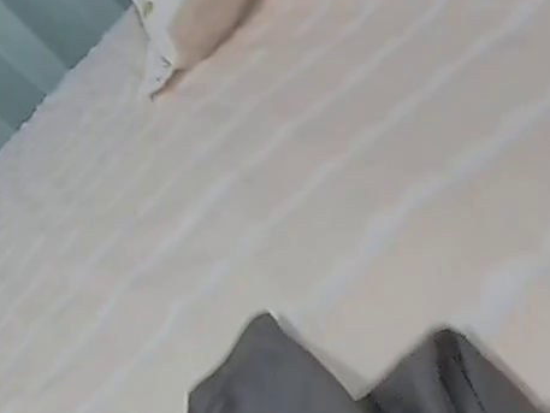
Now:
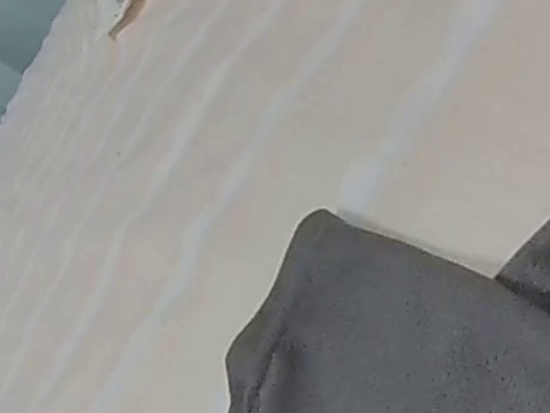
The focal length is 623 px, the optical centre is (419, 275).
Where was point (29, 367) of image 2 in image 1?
[29, 360]
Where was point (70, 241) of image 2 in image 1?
[82, 269]
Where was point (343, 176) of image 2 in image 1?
[275, 310]
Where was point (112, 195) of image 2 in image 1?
[123, 247]
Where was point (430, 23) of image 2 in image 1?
[356, 218]
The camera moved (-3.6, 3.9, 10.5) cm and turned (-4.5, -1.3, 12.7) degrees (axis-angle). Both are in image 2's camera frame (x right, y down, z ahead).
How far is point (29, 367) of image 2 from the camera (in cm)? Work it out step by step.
Same point in image 1: (29, 360)
Lens distortion: too large to triangulate
Estimated depth ≈ 34.1 cm
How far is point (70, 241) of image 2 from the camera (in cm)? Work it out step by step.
Same point in image 1: (82, 269)
Lens distortion: too large to triangulate
Estimated depth ≈ 36.5 cm
